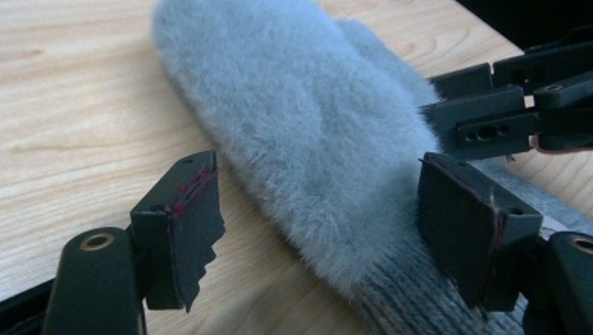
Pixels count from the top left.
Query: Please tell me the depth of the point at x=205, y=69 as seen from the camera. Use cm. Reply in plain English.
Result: The camera is 11.4 cm from the point at x=205, y=69.
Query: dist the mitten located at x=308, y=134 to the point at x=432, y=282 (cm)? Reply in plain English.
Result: Estimated: 5.4 cm.
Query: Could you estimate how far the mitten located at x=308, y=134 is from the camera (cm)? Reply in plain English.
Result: The camera is 10.4 cm from the mitten located at x=308, y=134.
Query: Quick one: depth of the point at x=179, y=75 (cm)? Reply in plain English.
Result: That's 12.2 cm.
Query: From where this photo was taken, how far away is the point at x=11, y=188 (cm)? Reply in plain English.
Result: That's 12.0 cm.
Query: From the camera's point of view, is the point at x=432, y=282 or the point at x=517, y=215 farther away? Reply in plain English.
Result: The point at x=432, y=282 is the more distant one.
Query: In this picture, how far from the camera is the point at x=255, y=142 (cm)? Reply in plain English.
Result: Depth: 10.1 cm.
